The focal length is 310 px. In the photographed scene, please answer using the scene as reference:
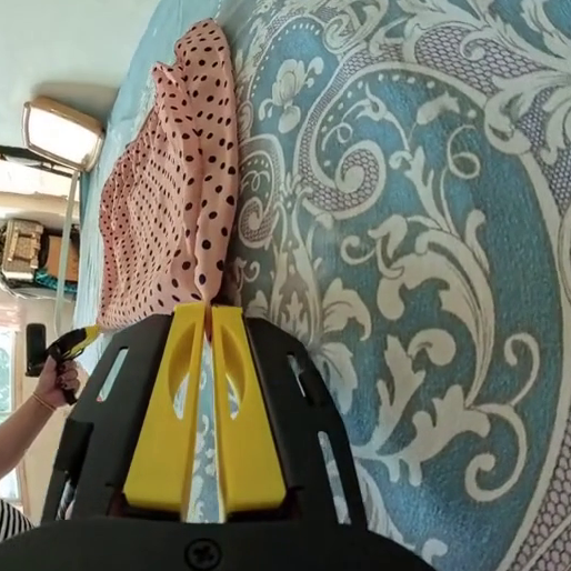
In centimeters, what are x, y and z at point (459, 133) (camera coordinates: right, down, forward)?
(7.4, -6.1, 11.3)

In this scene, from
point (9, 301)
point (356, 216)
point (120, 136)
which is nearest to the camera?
point (356, 216)

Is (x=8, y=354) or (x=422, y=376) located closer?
(x=422, y=376)

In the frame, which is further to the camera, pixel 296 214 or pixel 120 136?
pixel 120 136

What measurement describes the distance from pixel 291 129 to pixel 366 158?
0.072m

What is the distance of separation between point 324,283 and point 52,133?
158.5 cm

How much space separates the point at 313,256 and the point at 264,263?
1.84 inches

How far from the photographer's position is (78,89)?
3.096 feet

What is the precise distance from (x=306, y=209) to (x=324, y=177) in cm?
2.1

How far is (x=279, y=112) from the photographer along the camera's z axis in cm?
21.1

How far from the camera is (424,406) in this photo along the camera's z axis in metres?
0.111

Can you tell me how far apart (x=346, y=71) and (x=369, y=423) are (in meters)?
0.183

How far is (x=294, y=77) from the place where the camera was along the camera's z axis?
201 mm

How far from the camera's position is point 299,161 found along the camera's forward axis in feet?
0.615

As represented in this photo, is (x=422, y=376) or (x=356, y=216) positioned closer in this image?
(x=422, y=376)

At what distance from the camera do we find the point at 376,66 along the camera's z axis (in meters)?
0.143

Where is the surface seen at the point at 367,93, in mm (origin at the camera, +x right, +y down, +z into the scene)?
(48, -100, 150)

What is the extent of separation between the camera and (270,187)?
21.1 cm

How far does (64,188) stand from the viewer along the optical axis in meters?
2.000

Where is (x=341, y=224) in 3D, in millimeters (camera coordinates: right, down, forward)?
(29, -30, 157)

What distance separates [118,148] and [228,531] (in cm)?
101.0

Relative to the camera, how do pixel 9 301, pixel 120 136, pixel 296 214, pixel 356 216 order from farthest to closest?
1. pixel 9 301
2. pixel 120 136
3. pixel 296 214
4. pixel 356 216

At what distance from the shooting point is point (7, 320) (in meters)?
2.590
